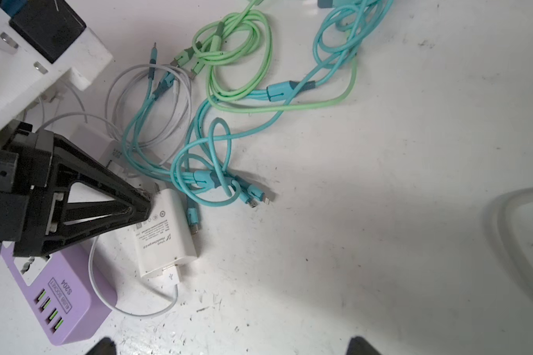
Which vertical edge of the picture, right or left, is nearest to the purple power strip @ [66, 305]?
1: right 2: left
2: left
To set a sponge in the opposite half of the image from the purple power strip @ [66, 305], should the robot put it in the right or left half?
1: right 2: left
1: right
